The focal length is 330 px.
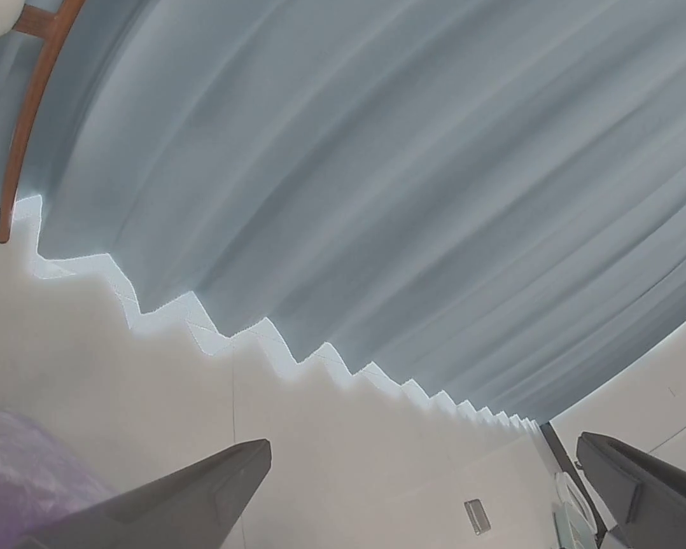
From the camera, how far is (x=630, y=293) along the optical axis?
3.220 ft

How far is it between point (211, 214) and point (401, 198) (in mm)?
351

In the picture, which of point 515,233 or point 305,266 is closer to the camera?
point 305,266

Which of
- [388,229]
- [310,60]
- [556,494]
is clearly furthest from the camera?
[556,494]

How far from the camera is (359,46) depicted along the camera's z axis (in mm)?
356

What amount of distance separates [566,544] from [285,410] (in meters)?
1.491

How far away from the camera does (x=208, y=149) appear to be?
0.467 metres

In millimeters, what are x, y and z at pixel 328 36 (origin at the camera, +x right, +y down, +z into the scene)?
(-30, -299, 367)

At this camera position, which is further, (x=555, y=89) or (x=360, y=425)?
(x=360, y=425)

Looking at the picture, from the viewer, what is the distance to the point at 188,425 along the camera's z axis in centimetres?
53.9

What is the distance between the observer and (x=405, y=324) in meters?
0.842

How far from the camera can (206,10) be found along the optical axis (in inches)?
13.12

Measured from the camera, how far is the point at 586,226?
0.699 m

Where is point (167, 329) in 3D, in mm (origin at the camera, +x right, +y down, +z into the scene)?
(-357, 108, 640)

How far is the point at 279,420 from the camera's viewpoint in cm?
68.6

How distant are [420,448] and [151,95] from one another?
1.083 metres

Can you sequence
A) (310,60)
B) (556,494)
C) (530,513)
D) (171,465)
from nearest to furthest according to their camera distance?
(310,60)
(171,465)
(530,513)
(556,494)

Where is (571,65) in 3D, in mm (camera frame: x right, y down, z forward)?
(418, -415, 466)

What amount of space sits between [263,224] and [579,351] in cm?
141.0

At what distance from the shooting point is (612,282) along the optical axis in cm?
89.4

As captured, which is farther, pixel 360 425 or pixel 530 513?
pixel 530 513

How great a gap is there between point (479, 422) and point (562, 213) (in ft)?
3.629

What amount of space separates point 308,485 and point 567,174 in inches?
35.09
